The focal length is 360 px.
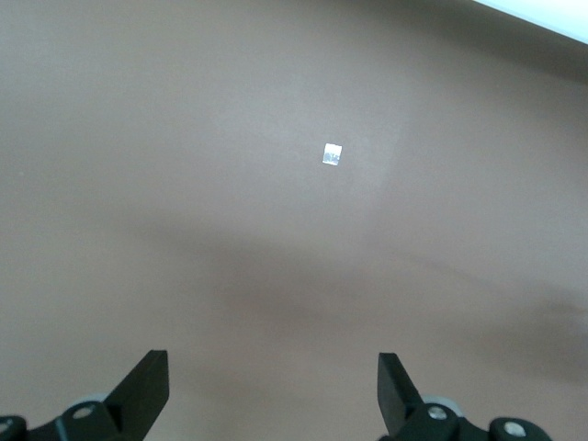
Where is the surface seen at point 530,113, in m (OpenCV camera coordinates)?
(0.355, -0.169, 0.536)

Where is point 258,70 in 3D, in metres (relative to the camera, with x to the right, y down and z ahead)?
(-0.057, -0.228, 0.524)

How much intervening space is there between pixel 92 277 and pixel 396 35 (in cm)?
59.7

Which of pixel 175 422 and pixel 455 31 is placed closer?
pixel 455 31

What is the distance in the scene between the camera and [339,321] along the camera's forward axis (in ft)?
1.894

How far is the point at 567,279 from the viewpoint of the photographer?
1.873 ft

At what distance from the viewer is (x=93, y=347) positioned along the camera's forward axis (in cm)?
58.0

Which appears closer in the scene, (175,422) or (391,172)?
(391,172)

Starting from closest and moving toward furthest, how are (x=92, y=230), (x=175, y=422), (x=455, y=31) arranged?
(x=455, y=31) < (x=92, y=230) < (x=175, y=422)

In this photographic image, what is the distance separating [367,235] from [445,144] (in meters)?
0.181

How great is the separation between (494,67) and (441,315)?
39.0 centimetres

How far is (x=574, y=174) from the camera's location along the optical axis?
1.799ft

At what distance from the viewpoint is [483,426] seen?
60.3cm

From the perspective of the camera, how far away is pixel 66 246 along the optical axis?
21.93 inches

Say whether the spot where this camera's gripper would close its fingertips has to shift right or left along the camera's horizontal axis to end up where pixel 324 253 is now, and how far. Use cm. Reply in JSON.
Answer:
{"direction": "right", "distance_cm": 5.4}

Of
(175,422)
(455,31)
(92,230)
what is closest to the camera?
(455,31)

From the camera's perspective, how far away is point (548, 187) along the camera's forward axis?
55.1 centimetres

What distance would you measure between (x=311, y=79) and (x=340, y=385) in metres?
0.491

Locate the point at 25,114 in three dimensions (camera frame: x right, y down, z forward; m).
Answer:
(-0.408, -0.165, 0.530)

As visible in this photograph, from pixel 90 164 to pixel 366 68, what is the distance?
0.441 m

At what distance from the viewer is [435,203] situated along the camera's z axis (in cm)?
55.3

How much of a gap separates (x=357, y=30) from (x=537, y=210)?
392mm

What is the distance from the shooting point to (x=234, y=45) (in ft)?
1.704

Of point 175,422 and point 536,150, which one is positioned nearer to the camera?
point 536,150

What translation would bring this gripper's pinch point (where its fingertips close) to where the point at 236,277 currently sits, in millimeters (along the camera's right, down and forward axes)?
(-85, 23, 402)

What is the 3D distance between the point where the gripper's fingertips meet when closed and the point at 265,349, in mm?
444

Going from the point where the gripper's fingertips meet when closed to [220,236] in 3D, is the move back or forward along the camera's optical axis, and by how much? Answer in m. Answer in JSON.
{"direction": "forward", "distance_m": 0.393}
